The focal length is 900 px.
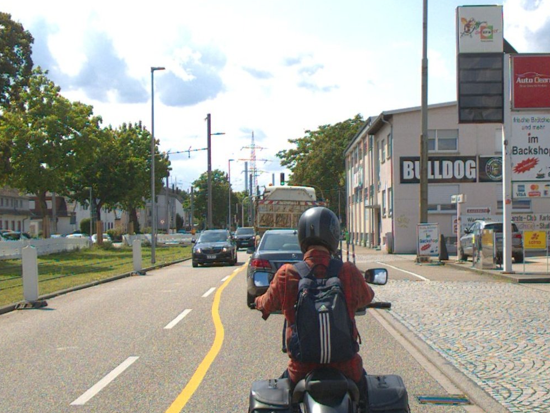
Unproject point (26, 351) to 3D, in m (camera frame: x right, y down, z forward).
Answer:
(-3.27, 1.82, 11.91)

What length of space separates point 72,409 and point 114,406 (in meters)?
0.35

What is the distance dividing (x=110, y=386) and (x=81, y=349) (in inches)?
121

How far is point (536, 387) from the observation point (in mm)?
8484

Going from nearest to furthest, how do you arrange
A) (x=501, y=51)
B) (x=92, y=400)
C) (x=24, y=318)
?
(x=92, y=400) → (x=24, y=318) → (x=501, y=51)

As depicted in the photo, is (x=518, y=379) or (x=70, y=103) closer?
(x=518, y=379)

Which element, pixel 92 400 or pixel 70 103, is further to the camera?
pixel 70 103

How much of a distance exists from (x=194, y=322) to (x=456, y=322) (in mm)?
4233

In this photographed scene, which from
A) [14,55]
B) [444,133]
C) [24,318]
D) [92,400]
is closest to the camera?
[92,400]

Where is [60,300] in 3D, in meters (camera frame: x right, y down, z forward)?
(-4.84, 2.03, 20.37)

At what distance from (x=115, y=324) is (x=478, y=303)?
6998 millimetres

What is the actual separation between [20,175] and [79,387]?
156 ft

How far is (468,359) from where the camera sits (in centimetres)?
1027

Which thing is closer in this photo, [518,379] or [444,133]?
[518,379]

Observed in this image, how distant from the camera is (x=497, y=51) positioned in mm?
25414

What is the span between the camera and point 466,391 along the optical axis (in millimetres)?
8676

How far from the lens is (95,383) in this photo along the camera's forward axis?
29.8 feet

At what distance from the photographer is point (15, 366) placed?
34.4 ft

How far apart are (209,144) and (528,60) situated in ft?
153

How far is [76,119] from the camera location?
2396 inches

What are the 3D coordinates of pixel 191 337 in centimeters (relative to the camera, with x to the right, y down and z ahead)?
(-121, 180, 1290)

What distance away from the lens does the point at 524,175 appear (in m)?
25.5

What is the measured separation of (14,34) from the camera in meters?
43.8
